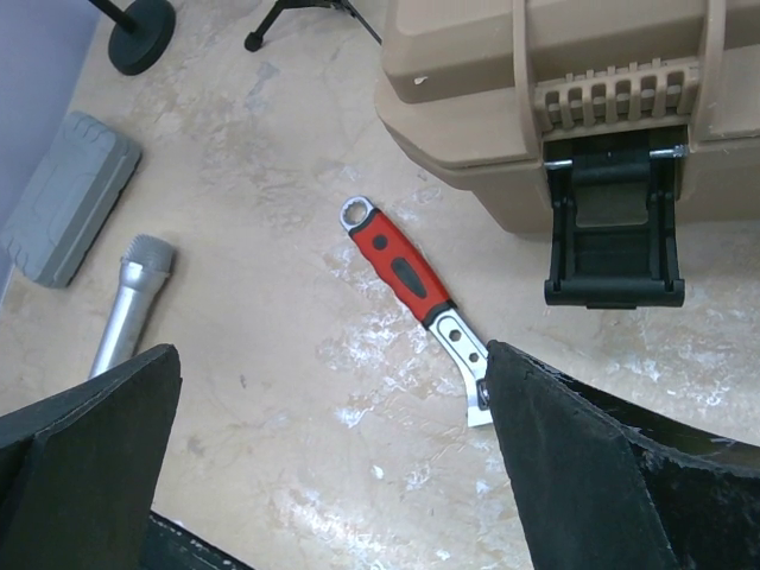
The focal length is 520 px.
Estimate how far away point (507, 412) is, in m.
0.131
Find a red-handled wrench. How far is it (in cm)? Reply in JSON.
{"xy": [416, 286], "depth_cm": 39.0}
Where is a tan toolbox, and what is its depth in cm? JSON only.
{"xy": [581, 83], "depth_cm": 18.0}
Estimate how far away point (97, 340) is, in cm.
57.5
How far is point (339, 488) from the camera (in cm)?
39.9
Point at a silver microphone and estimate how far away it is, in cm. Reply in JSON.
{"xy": [128, 303], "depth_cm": 51.6}
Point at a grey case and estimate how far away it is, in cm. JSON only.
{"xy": [70, 196], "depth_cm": 58.6}
